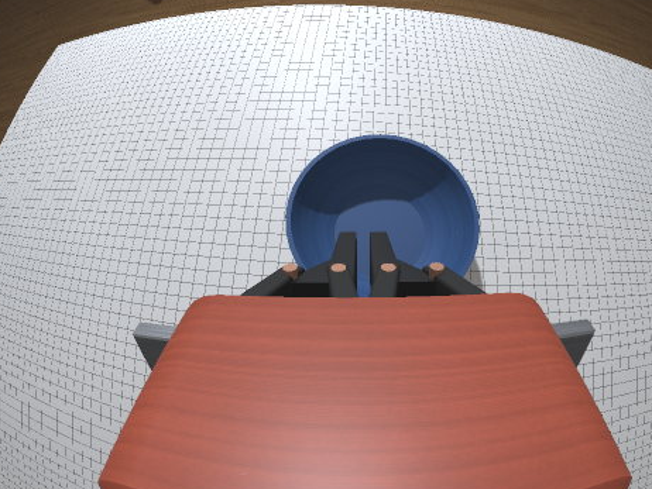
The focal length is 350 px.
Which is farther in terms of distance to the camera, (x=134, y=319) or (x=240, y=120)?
(x=240, y=120)

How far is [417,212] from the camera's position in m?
0.22

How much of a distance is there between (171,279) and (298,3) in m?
1.41

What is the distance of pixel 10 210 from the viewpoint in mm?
256

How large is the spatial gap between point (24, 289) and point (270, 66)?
0.30 m

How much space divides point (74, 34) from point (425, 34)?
2.05 meters

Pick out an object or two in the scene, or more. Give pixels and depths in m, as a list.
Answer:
- bowl (383, 200): 0.227 m

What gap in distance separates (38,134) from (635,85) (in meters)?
0.69

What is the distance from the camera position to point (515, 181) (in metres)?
0.23

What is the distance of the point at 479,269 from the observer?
212 mm

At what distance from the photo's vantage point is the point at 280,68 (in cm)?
27.9

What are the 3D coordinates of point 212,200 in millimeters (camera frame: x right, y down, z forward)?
(-81, -30, 240)

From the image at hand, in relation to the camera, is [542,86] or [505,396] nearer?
[505,396]

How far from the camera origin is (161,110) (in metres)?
0.27

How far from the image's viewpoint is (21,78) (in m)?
1.27

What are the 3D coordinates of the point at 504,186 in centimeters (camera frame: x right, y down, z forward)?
(13.0, -4.2, 22.9)

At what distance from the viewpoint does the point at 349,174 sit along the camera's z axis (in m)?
0.22
